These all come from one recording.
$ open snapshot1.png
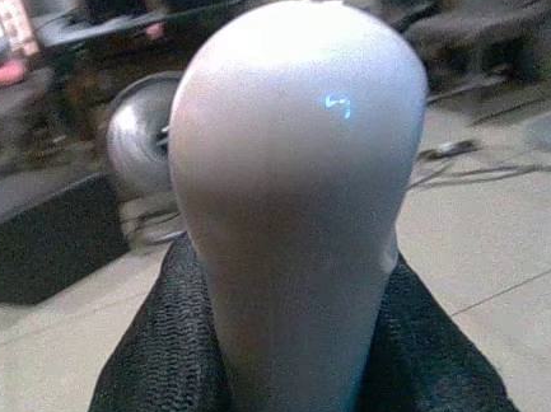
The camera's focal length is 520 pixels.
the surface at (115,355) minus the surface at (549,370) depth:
-94.7 centimetres
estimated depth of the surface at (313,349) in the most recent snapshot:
5.7 centimetres
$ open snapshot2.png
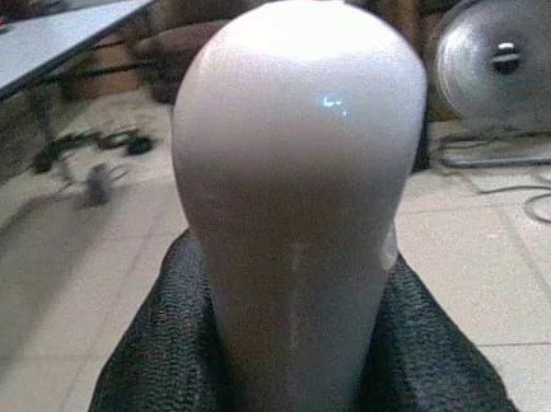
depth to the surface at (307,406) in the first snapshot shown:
6.2 centimetres
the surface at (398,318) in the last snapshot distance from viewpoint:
6.6 centimetres
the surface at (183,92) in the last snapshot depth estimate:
6.4 centimetres
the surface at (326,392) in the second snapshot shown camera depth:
6.2 centimetres
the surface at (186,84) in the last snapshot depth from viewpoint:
6.4 centimetres
